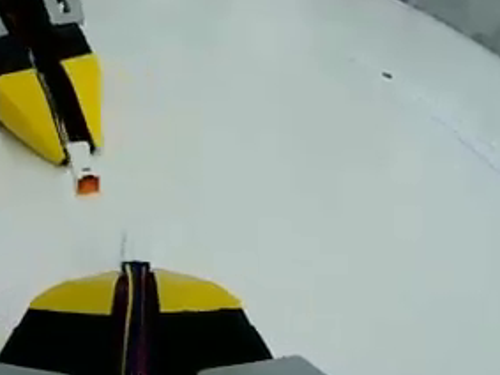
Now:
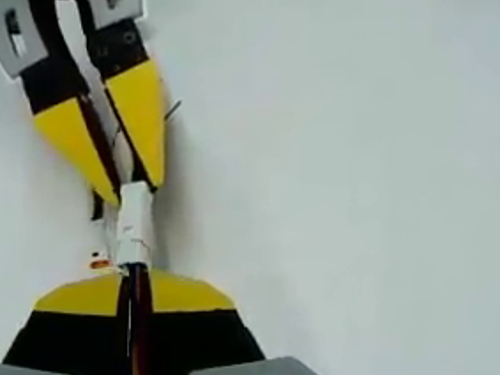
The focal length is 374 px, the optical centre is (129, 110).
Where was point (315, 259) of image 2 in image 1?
[181, 204]
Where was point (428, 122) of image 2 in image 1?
[293, 112]
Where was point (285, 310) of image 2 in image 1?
[152, 248]
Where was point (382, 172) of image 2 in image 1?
[247, 142]
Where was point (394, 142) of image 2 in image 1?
[259, 122]
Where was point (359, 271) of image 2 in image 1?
[230, 218]
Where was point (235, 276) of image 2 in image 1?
[97, 214]
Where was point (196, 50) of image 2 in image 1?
hidden
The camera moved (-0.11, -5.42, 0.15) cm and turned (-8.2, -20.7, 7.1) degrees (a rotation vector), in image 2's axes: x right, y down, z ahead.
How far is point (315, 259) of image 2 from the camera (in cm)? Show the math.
Match in image 1: (181, 204)
Lens distortion: too large to triangulate
Depth: about 14.4 cm
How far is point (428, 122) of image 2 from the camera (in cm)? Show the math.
Match in image 1: (293, 112)
Lens distortion: too large to triangulate
Depth: about 17.5 cm
